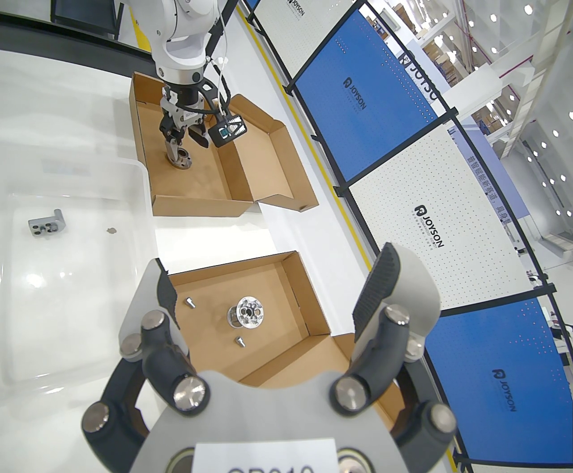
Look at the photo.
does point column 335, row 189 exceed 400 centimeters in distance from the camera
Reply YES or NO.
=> NO.
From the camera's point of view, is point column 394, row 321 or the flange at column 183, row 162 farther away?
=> The flange at column 183, row 162 is farther.
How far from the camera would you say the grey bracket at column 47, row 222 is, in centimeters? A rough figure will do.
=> 29 centimeters or so.
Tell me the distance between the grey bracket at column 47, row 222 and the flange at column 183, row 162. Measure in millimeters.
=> It comes to 260 millimeters.
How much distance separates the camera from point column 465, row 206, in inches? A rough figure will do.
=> It's about 63 inches away.
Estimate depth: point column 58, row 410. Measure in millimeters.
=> The depth is 233 millimeters.
